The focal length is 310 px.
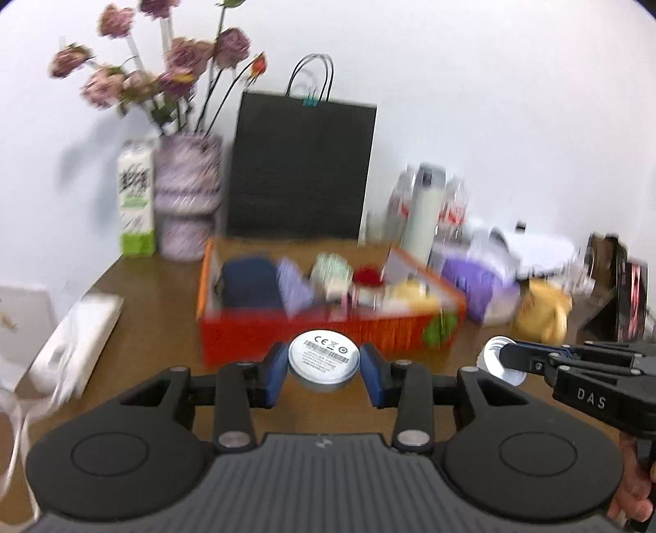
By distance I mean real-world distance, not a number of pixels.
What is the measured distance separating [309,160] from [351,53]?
0.933 ft

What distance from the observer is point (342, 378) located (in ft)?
0.440

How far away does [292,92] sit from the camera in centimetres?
55.2

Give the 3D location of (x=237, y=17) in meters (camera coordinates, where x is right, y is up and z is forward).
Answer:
(-0.186, 0.537, 0.452)

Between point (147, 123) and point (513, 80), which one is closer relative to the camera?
point (147, 123)

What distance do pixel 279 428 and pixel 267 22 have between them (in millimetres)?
705

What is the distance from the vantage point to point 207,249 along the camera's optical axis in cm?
41.6

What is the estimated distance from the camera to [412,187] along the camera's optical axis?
0.650 m

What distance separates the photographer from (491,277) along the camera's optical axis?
0.471 metres

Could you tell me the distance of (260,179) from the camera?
0.520 meters

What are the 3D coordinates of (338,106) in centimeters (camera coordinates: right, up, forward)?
(2.3, 30.2, 49.2)

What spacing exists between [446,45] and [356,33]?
23.1cm

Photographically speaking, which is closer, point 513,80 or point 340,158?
point 340,158

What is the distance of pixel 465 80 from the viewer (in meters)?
0.593

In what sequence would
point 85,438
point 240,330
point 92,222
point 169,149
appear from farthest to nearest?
point 92,222 > point 169,149 > point 240,330 > point 85,438

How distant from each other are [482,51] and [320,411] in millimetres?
868

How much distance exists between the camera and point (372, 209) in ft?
2.284
